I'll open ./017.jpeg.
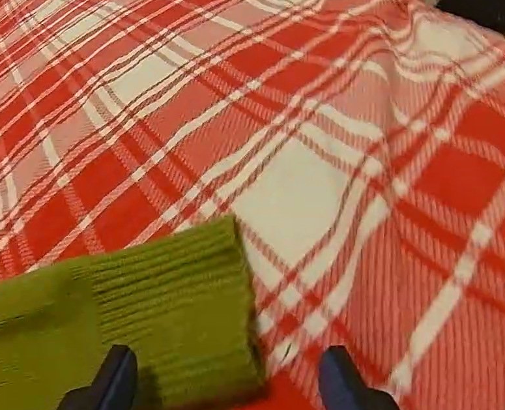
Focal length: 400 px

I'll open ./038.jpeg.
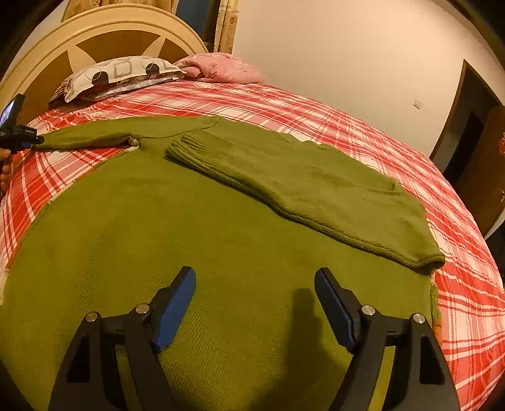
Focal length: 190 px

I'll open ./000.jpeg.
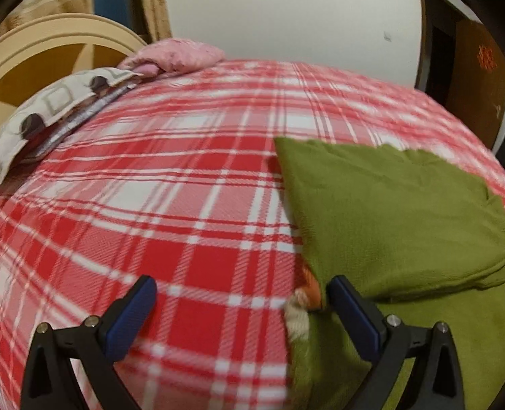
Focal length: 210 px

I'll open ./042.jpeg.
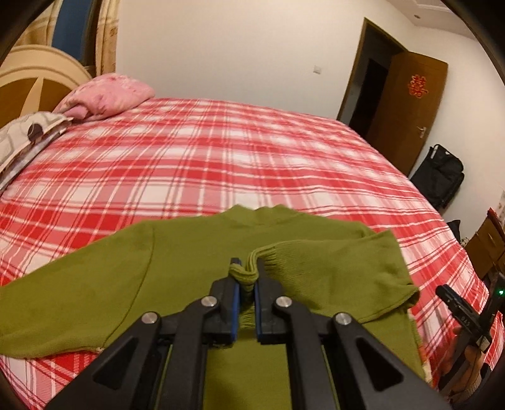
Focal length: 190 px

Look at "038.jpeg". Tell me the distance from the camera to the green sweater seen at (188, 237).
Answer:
5.2 inches
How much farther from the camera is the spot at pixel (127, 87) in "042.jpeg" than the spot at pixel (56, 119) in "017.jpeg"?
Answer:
17.0 inches
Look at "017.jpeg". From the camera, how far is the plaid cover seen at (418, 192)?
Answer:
6.6 inches
